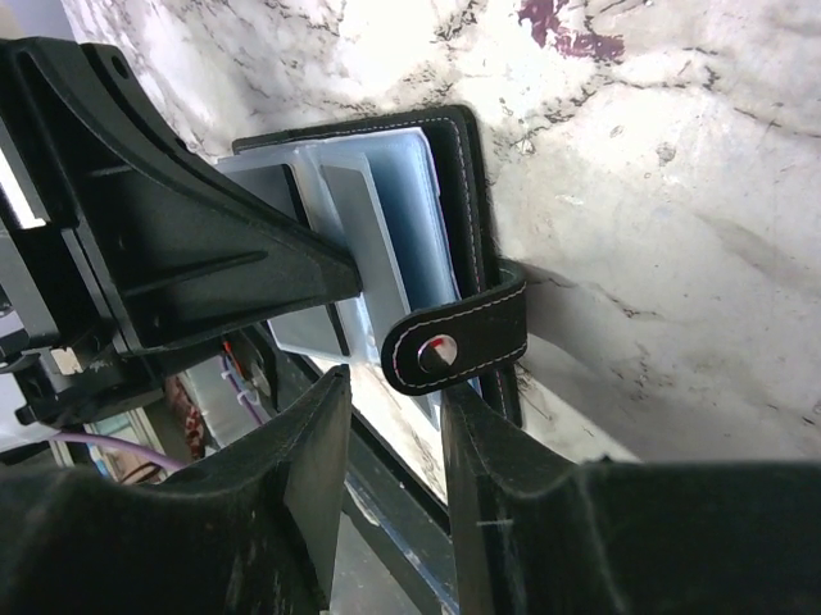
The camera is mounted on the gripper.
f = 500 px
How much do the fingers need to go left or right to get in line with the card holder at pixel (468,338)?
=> 1.9 centimeters right
